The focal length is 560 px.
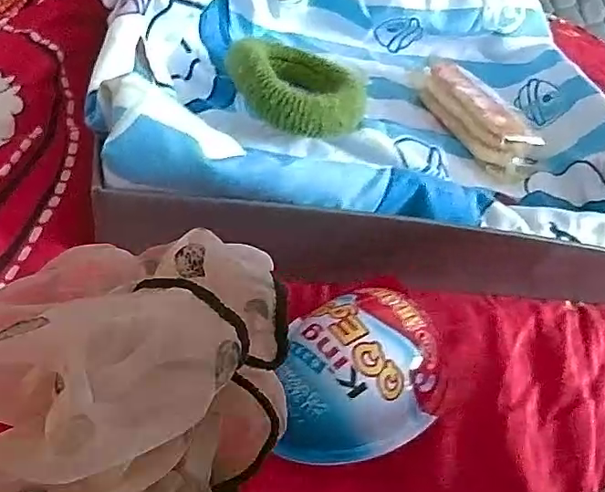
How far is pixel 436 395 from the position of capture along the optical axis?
165 millimetres

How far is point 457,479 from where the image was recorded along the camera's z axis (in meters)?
0.172

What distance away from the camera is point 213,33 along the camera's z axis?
0.319 m

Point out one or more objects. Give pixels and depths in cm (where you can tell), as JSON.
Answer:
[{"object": "sheer beige scrunchie", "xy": [120, 377], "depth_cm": 8.3}, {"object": "thin black hair tie", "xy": [249, 330]}]

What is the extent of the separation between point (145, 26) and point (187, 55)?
0.149 feet

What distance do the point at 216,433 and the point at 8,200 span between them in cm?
14.3

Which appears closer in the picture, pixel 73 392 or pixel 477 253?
pixel 73 392

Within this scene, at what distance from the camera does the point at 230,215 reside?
0.587 ft

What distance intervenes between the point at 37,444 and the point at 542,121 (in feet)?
1.172

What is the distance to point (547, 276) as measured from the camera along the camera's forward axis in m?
0.235

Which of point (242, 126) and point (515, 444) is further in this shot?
point (242, 126)

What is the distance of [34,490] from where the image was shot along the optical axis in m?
0.073

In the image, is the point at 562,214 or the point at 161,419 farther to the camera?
the point at 562,214

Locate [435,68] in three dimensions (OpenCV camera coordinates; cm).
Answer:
(8.1, -10.4, 31.5)

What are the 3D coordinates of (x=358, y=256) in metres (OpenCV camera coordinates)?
(0.020, 0.004, 0.205)

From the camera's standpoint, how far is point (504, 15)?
1.161ft

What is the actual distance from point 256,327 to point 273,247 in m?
0.096

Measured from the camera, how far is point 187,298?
91 mm
